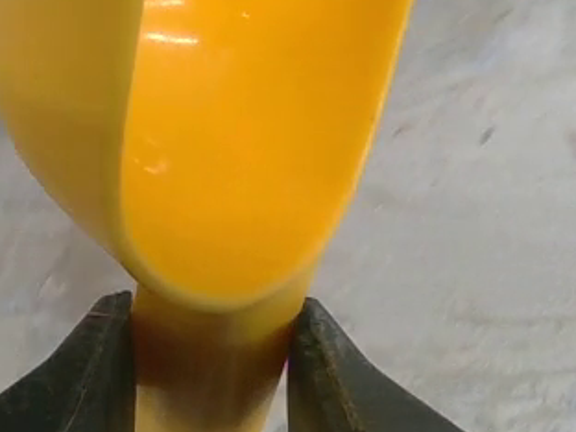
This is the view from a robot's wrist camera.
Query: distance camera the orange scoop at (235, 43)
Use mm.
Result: approximately 132 mm
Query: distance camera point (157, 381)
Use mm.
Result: approximately 130 mm
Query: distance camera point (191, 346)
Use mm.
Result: approximately 121 mm
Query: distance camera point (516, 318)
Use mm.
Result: approximately 284 mm
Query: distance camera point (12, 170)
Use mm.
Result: approximately 180 mm
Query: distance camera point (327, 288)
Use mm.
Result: approximately 239 mm
